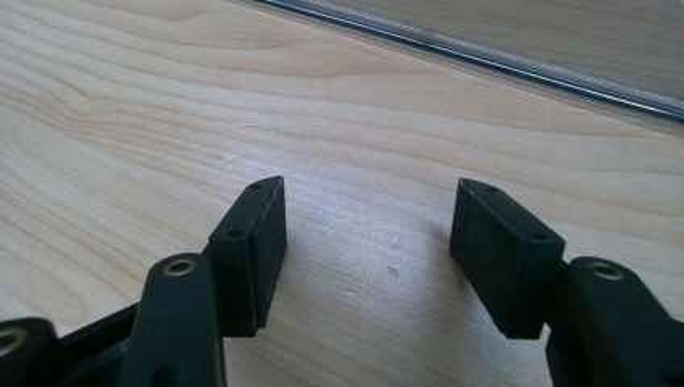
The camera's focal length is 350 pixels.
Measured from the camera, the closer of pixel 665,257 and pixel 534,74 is pixel 665,257.
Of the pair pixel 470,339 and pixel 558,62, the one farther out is pixel 558,62.
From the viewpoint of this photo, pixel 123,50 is 151 millimeters away.
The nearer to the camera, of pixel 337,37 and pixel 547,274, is pixel 547,274.
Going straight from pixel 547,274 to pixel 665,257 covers 72 millimeters.
